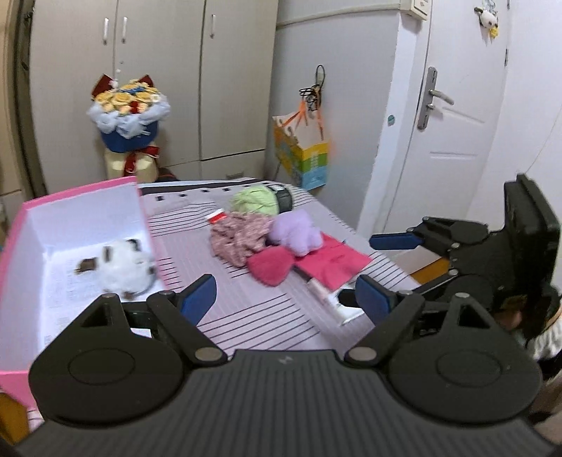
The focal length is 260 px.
how far away is the spot at column 119, row 289 from the camera in this shot
270 mm
Length of the straight line joining the spot at column 119, row 289 and the spot at column 270, row 392?
306 mm
Depth check: which is nearer the camera, the spot at column 491, row 233 or the spot at column 270, row 392?
the spot at column 270, row 392
Compute the depth of the spot at column 114, row 146 in camera coordinates.
670 mm
Is the spot at column 288, row 39 more remote from the camera than the spot at column 188, row 216? Return a boolean.
true
depth of the spot at column 468, row 128
937 mm
